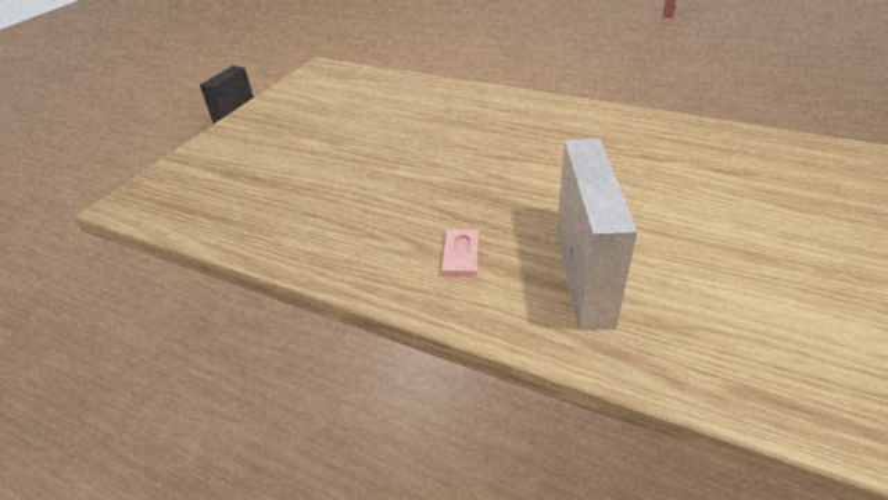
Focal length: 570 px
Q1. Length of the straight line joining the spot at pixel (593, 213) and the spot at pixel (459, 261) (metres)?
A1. 0.20

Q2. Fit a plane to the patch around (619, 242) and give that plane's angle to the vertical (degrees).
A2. 0

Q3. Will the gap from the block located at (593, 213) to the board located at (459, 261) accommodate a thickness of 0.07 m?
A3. Yes

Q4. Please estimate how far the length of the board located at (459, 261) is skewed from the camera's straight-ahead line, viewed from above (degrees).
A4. 8

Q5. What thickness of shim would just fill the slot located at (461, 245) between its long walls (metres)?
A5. 0.02

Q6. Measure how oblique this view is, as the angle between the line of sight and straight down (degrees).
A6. 49

